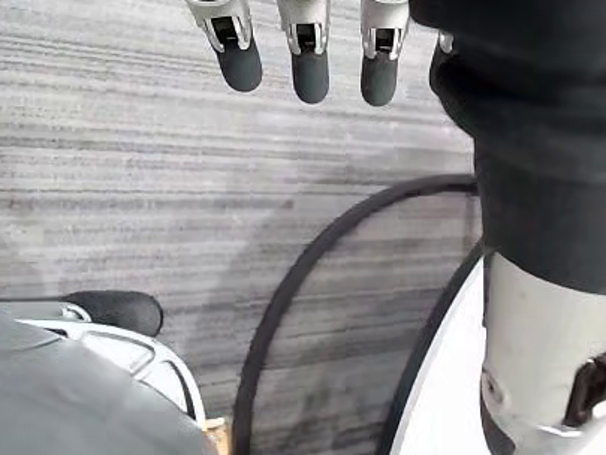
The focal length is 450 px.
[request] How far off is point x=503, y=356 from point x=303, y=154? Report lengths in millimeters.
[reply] 547 millimetres.
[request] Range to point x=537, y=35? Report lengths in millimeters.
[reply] 48 millimetres.
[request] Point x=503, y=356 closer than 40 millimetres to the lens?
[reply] No.
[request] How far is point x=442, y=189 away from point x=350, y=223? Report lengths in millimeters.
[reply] 163 millimetres.
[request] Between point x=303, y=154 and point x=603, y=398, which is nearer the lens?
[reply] Point x=603, y=398.
